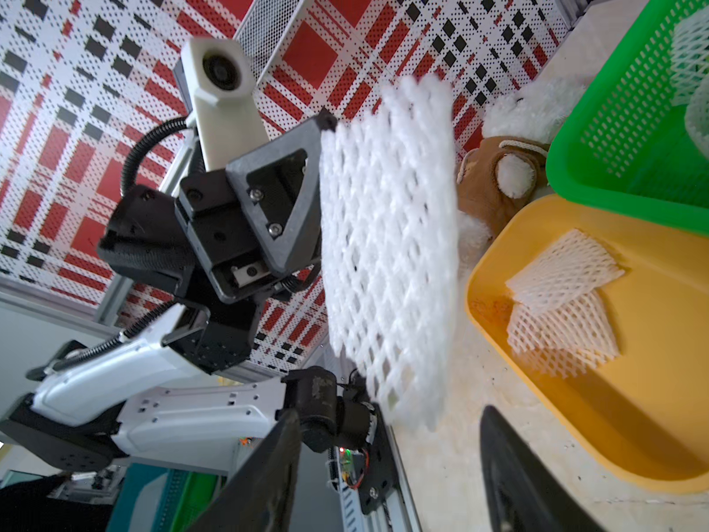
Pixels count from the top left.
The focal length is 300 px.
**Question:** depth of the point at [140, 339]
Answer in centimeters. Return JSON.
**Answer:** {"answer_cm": 31.1}

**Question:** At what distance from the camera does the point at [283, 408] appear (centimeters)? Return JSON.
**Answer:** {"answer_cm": 38.5}

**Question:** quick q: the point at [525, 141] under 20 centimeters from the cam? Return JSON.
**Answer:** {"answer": false}

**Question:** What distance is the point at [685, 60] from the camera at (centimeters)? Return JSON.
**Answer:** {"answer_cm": 24.2}

